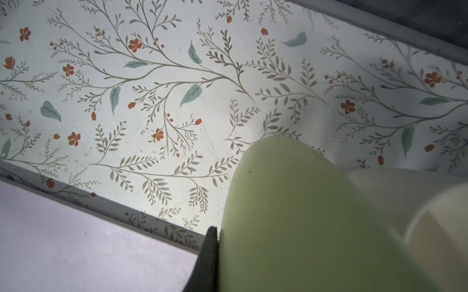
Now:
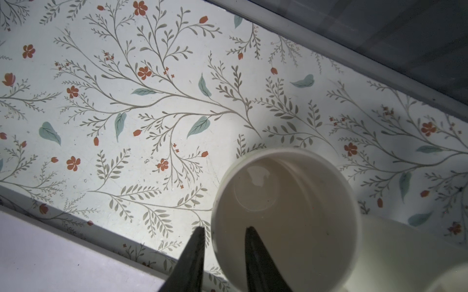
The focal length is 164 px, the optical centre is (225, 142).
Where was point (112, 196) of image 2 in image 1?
[112, 168]
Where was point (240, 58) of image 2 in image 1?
[229, 22]
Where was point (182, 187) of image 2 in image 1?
[178, 155]
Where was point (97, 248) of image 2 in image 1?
[101, 216]
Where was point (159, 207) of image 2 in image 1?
[157, 176]
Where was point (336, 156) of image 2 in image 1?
[332, 115]
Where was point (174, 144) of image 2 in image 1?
[168, 114]
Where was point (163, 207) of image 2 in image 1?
[161, 176]
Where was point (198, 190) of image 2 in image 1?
[193, 158]
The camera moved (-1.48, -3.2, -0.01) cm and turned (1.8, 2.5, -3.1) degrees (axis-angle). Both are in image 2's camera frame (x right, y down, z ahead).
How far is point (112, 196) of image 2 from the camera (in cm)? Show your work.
Match in image 1: (112, 168)
Lens distortion: small
With the camera's turn undone = (112, 168) rotated by (-1.8, -2.5, 3.1) degrees = (99, 168)
Shift in y = 168 − 196 = -28 px
Pixels from centre = 168 − 142 = 26 px
Depth = (focal length × move down − pixels from centre × move ahead) / shift = (164 × (-3.2) − 26 × (-0.01)) / (-28) = (-524.8 − (-0.26)) / (-28) = -524.54 / (-28) = 18.7 cm
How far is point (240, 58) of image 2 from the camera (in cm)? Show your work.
Match in image 1: (229, 22)
Lens distortion: small, but non-square pixels can throw off triangulation
Depth by eye ≈ 19.7 cm
